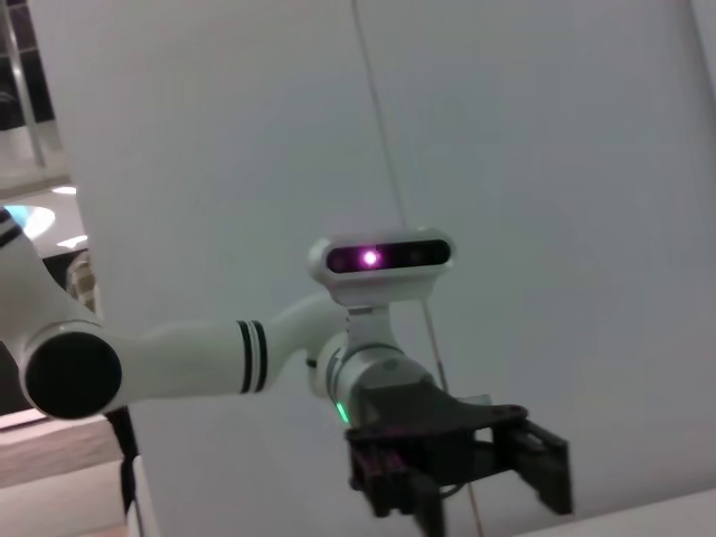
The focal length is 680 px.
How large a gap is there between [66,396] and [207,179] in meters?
0.322

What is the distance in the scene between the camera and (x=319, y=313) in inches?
22.64

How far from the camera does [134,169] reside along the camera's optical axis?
0.739m

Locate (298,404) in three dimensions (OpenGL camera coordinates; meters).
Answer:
(-0.077, -0.154, -0.777)

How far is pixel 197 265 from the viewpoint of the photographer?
2.438ft

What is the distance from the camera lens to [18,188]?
4.140 metres

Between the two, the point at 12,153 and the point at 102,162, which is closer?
the point at 102,162

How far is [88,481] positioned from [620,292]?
2960 millimetres

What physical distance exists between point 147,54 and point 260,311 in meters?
0.302

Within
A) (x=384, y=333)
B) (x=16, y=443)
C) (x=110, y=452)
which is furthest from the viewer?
(x=16, y=443)

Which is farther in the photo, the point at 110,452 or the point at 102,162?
the point at 110,452

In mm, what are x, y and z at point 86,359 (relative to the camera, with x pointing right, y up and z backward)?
(-198, -64, -486)

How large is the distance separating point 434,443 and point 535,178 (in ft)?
1.432

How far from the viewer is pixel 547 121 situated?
73.8 cm

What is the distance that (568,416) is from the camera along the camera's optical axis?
0.750 metres

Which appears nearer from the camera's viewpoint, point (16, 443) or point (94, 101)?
point (94, 101)

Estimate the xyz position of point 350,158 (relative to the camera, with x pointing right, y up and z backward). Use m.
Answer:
(-0.016, 0.123, -0.740)

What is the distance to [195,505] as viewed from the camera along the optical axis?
2.579ft

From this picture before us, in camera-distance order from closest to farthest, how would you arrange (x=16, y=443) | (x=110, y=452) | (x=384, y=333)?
(x=384, y=333), (x=110, y=452), (x=16, y=443)

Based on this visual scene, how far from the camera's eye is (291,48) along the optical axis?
28.93 inches

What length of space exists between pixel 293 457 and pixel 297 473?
0.78 inches

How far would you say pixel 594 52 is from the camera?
735 mm

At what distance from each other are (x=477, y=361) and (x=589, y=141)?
26.9 cm
